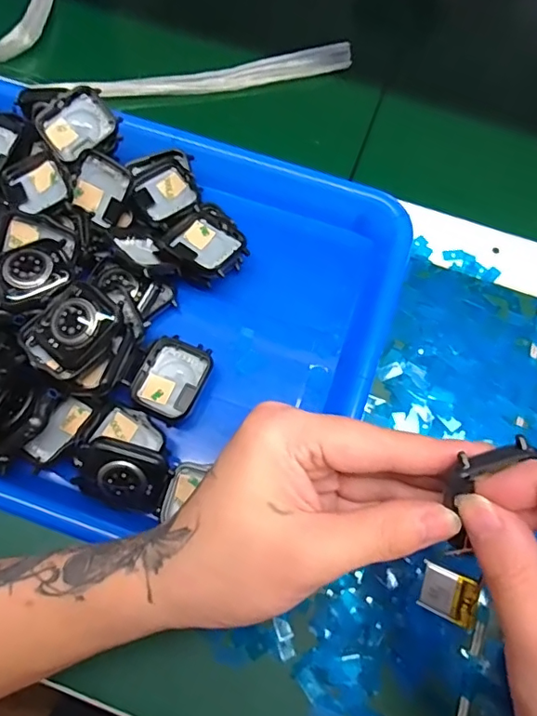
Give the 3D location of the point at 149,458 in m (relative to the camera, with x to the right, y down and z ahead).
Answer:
(-0.063, 0.053, 0.273)

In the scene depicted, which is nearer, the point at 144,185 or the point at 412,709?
the point at 412,709

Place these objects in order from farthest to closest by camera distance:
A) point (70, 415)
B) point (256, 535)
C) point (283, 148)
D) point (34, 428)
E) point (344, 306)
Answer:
point (283, 148) > point (344, 306) > point (70, 415) > point (34, 428) > point (256, 535)

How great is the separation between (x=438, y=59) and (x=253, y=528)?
1.029 metres

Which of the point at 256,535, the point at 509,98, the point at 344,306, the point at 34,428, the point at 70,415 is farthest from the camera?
the point at 509,98

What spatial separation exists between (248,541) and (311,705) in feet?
0.443

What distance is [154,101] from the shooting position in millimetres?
388

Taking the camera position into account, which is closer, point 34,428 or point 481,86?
point 34,428

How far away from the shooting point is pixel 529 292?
0.339m

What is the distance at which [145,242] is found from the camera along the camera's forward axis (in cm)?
32.7

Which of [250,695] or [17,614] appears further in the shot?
[250,695]

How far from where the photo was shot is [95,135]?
1.067 feet

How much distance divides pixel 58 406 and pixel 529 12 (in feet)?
3.170

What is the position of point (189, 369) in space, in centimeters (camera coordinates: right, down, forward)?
(-4.6, 0.7, 29.8)

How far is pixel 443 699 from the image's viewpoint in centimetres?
26.2

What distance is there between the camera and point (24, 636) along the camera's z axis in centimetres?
20.5

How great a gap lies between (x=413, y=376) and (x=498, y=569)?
15.4 cm

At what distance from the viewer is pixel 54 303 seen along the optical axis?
28.0 centimetres

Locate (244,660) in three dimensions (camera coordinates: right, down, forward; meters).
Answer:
(-0.012, 0.157, 0.269)

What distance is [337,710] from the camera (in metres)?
0.259

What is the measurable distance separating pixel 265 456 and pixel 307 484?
21mm

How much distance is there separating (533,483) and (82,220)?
0.274m

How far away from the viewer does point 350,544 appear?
0.187 m
